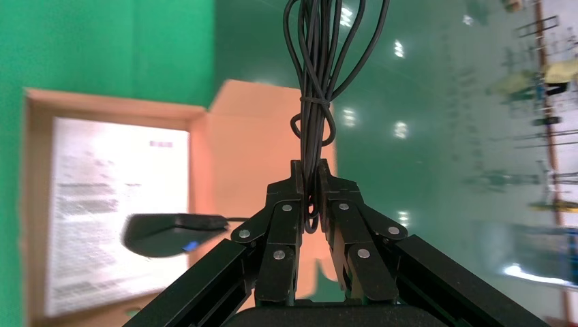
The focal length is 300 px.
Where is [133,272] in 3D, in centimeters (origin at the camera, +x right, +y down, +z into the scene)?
(-19.0, 12.7, 35.6)

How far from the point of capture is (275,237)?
3.85 inches

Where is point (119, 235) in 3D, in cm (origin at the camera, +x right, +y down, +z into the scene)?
(-20.3, 8.1, 35.0)

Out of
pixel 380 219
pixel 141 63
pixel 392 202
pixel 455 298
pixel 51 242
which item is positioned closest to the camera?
pixel 455 298

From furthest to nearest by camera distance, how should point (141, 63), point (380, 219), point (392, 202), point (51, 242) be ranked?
point (392, 202)
point (141, 63)
point (51, 242)
point (380, 219)

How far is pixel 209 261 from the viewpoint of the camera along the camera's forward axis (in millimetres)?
89

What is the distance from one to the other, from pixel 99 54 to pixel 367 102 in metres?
0.482

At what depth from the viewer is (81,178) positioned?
1.081 feet

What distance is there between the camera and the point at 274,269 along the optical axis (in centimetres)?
8.3

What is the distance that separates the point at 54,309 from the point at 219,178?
0.714 feet

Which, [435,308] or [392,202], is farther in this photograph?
[392,202]

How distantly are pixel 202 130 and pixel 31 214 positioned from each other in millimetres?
197

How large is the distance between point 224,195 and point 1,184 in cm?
22.1

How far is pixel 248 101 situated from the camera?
420 millimetres

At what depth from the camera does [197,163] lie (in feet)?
1.298

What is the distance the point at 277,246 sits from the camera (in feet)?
0.305

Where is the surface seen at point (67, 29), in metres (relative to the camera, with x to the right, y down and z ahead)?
(-0.254, -0.156, 0.335)

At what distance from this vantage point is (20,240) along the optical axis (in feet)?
0.964

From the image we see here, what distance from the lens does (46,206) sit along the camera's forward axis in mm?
307

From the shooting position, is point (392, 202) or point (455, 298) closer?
point (455, 298)

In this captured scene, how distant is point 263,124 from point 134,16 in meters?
0.219

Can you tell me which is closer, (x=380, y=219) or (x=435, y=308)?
(x=435, y=308)

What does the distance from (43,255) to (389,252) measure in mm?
358
